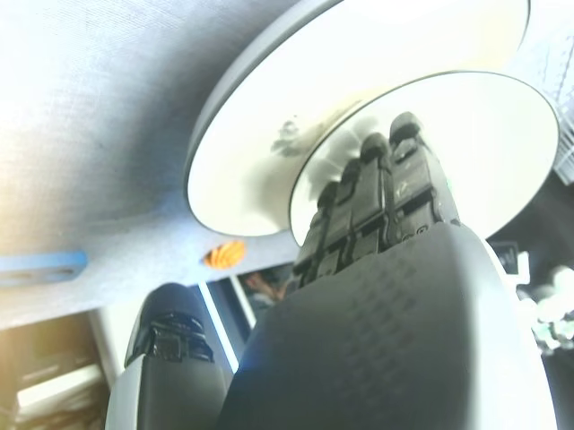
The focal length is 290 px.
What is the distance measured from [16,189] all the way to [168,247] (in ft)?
0.389

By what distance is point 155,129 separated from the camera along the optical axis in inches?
4.95

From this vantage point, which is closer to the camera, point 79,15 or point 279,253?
point 79,15

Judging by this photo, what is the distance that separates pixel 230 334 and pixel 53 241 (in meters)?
0.456

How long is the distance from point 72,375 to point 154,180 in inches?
24.51

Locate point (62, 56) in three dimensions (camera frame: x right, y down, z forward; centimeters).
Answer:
(-7.3, -5.1, 8.5)

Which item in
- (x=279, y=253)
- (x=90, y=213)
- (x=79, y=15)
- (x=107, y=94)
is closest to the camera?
(x=79, y=15)

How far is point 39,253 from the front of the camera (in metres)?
0.159

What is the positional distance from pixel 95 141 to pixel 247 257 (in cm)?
24.8

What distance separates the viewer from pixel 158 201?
0.564 feet

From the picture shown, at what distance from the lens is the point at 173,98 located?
0.117 meters

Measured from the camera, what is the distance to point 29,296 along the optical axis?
7.64 inches

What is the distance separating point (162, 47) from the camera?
0.098 meters

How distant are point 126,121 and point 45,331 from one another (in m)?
0.671

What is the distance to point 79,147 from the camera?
115mm

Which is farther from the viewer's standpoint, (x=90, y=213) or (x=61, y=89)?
(x=90, y=213)

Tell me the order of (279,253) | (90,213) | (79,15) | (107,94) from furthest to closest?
(279,253)
(90,213)
(107,94)
(79,15)

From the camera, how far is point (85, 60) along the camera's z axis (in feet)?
0.294

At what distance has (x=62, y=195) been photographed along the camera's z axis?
0.133 metres

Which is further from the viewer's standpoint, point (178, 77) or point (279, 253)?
point (279, 253)

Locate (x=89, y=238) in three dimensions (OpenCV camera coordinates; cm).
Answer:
(-12.7, 0.6, 17.1)

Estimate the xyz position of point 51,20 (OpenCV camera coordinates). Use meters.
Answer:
(-0.069, -0.056, 0.077)
